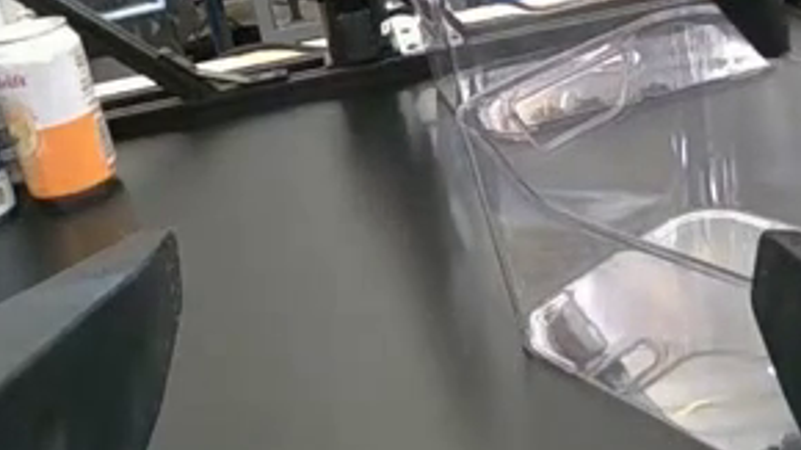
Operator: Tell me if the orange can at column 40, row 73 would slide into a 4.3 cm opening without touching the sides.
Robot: No
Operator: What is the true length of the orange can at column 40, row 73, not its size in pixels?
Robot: About 12.5 cm, I think.
